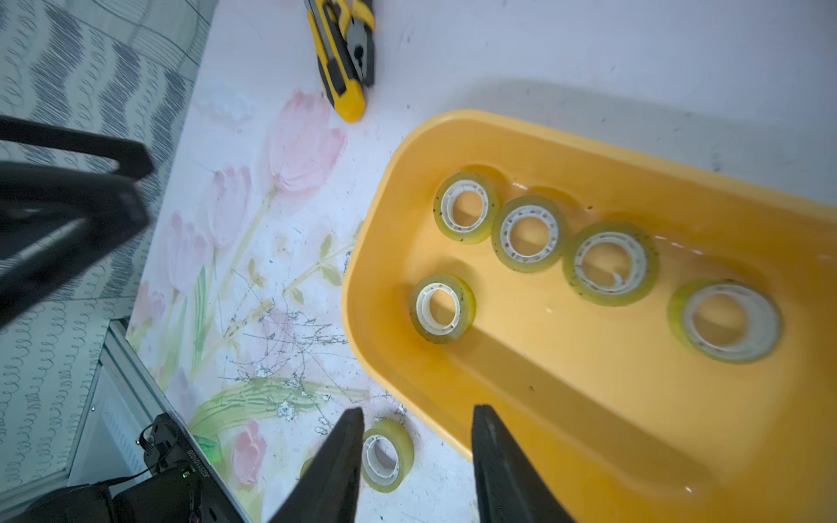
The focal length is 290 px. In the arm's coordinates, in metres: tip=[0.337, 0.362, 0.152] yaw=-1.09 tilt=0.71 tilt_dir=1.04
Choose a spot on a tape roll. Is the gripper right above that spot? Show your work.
Tape roll: at (385, 476)
Going straight down, the gripper lands at: (491, 353)
Gap right in the picture ≈ -0.088 m
Gap up in the picture ≈ -0.097 m
Picture right, in the arm's axes = (cos(yaw), sin(yaw)) = (cos(-1.09), sin(-1.09)) = (0.462, -0.887)
Picture up, in the arm's axes = (-sin(yaw), cos(yaw)) = (0.887, 0.462)
Move = gap right × picture right + gap up × picture up = -0.088 × (0.462, -0.887) + (-0.097) × (0.887, 0.462) = (-0.127, 0.033) m
New position = tip + move = (0.337, 0.362) + (-0.127, 0.033) = (0.210, 0.395) m
Length of the move = √((-0.127)² + 0.033²) = 0.131 m
Lined up (within 0.02 m)? 0.131 ≥ 0.02, so no
